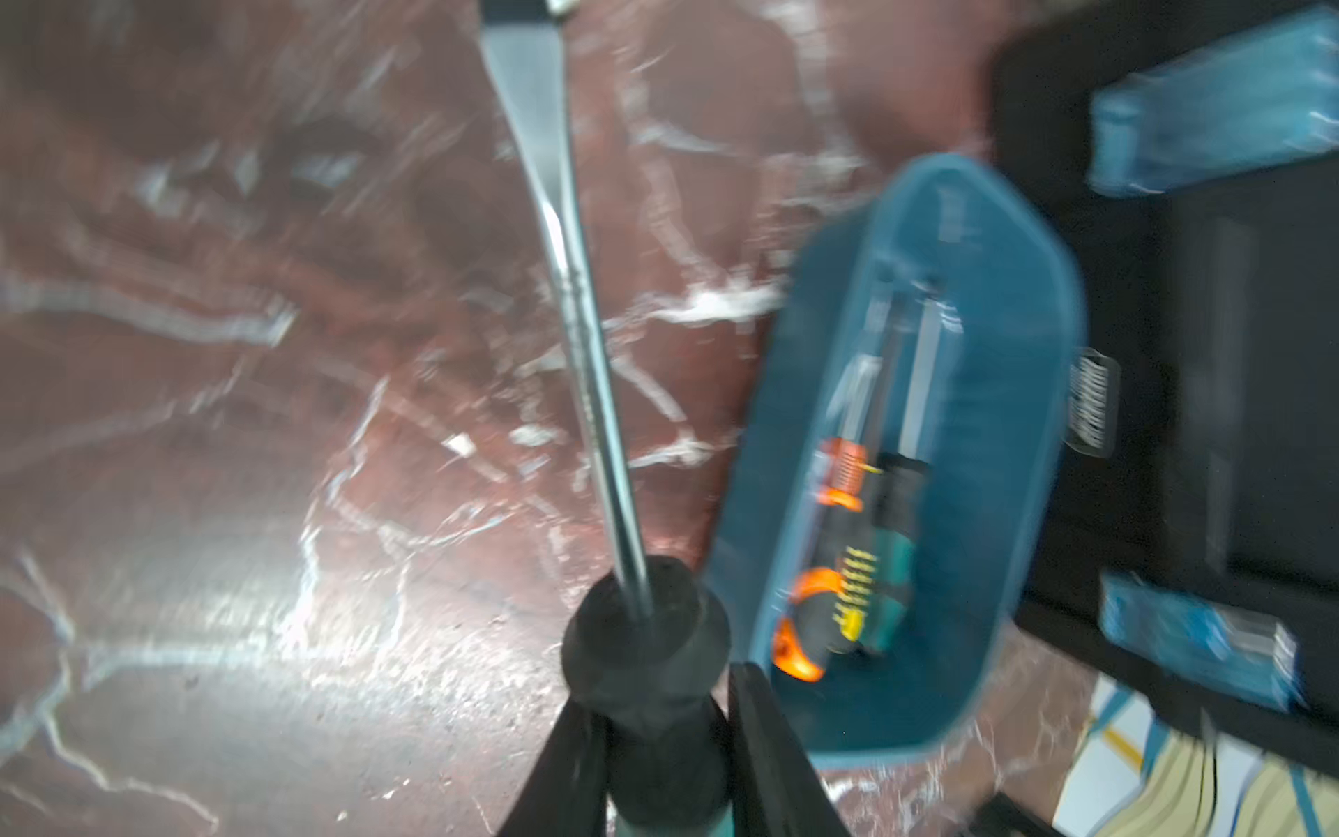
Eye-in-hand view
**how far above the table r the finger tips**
0.117 metres

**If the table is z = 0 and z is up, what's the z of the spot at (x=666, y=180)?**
0.000 metres

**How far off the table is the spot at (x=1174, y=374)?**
0.094 metres

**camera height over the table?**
0.195 metres

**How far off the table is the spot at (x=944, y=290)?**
0.017 metres

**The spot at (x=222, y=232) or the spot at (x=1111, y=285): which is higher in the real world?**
The spot at (x=1111, y=285)

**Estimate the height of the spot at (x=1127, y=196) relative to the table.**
0.075 metres

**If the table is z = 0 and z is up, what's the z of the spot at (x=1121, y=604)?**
0.074 metres

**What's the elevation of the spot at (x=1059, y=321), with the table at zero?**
0.057 metres

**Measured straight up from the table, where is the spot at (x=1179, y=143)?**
0.095 metres

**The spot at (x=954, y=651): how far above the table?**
0.041 metres

